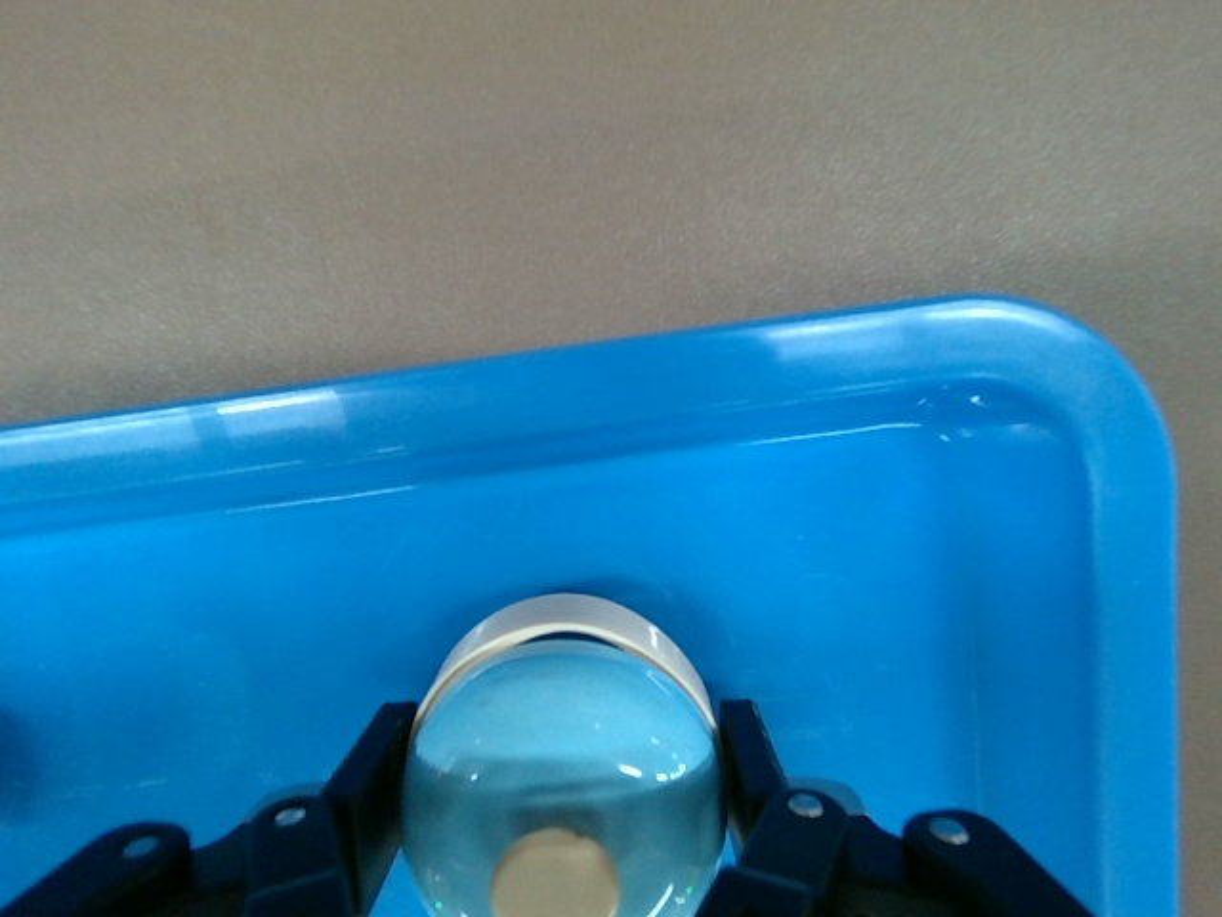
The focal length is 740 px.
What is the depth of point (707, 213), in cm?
14.8
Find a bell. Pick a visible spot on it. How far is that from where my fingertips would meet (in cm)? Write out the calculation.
Where the fingertips would meet: pixel (566, 730), depth: about 16.4 cm
Bell: pixel (564, 747), depth: about 11.6 cm
Forward = object depth - fingertip depth = 11.6 - 16.4 = -4.8 cm
Right of the fingertips: about 0.3 cm
Down from the fingertips: about -1.4 cm
Total distance = sqrt(forward^2 + right^2 + down^2) = sqrt((-4.8)^2 + 0.3^2 + (-1.4)^2) = 5.0 cm
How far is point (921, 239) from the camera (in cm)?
14.8
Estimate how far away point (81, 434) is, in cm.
12.7
